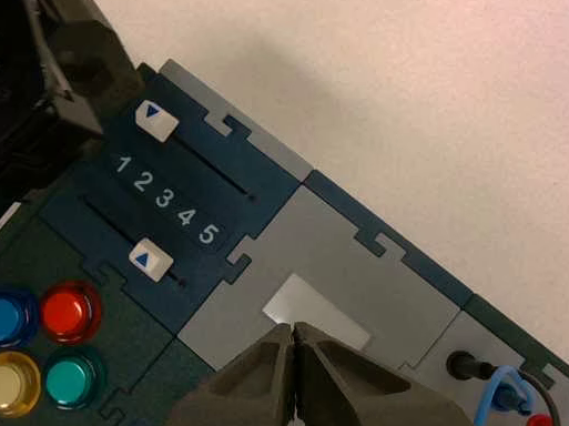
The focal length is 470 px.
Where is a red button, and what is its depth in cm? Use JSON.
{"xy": [71, 300], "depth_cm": 23.2}
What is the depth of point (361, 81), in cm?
32.9
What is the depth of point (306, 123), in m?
0.33
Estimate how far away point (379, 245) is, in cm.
23.1
